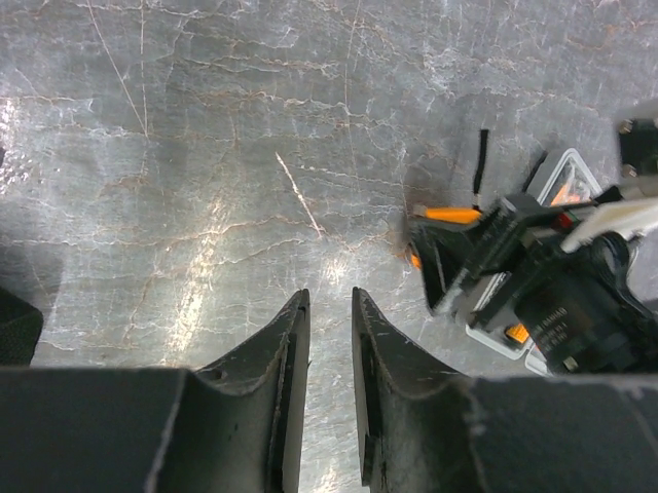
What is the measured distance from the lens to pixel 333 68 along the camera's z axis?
0.839ft

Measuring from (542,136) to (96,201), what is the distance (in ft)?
1.23

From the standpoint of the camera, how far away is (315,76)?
0.25m

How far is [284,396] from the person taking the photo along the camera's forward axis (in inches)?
2.65

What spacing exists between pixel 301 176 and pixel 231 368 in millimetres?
201

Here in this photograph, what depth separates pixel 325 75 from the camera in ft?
0.83

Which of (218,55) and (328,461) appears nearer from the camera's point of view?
(218,55)

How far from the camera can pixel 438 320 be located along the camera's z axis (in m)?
0.38

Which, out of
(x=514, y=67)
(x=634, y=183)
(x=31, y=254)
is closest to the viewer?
(x=634, y=183)

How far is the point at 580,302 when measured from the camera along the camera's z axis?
0.20 meters

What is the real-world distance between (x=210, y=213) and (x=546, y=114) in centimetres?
32.1

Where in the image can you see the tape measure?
(452,214)

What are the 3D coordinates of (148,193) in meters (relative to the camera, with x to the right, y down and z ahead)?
(-0.104, -0.030, 0.223)

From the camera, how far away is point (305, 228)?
0.28 meters

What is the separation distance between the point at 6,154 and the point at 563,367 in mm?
292

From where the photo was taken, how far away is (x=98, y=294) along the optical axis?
22.5 centimetres

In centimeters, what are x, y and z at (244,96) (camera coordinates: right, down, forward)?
(-5.3, -8.8, 23.3)

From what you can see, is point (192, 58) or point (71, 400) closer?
point (71, 400)
